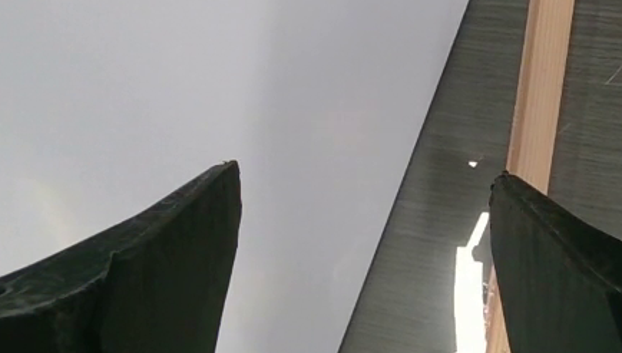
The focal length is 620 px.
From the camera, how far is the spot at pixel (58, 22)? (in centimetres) 35.4 cm
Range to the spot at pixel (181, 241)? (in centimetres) 11.2 cm
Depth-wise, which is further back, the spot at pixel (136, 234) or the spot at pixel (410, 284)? the spot at pixel (410, 284)
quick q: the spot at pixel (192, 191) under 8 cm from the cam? no
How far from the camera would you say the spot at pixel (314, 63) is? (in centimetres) 32.7 cm
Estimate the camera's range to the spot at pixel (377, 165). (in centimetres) 31.6 cm
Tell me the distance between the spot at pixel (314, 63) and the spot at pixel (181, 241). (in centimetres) 22.8 cm
